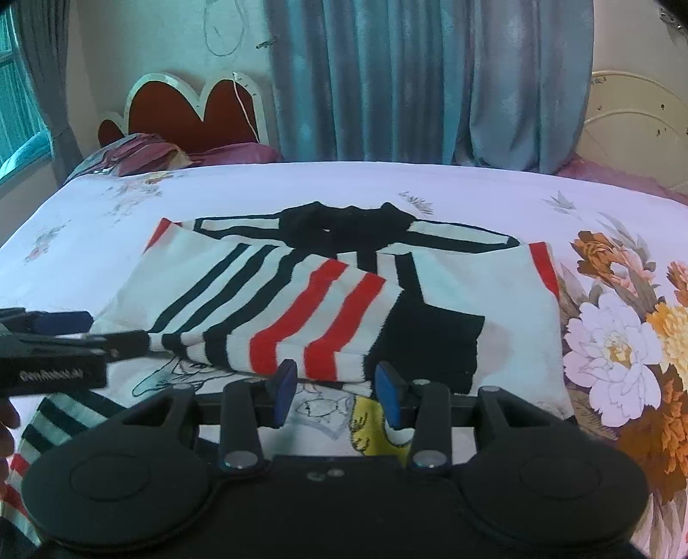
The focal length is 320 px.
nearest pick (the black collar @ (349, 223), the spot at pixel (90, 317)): the spot at pixel (90, 317)
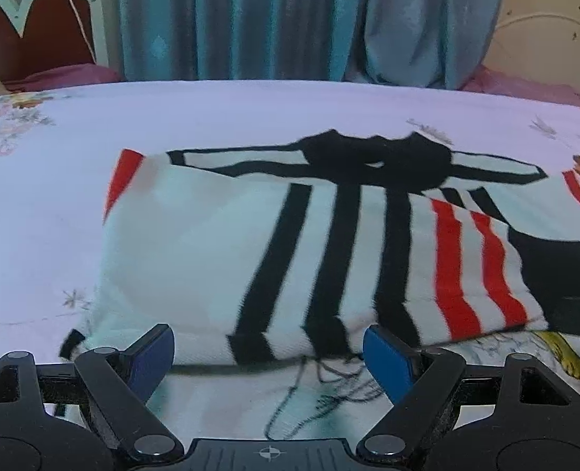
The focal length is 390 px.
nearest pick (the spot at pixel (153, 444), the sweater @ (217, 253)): the spot at pixel (153, 444)
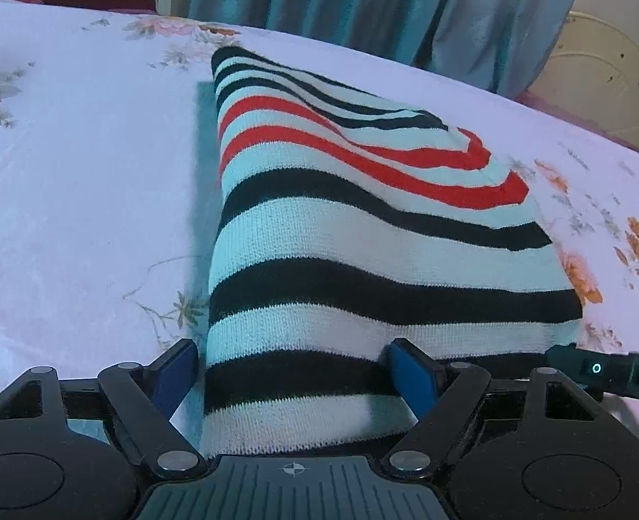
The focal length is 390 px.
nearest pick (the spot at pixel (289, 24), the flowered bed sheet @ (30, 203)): the flowered bed sheet @ (30, 203)
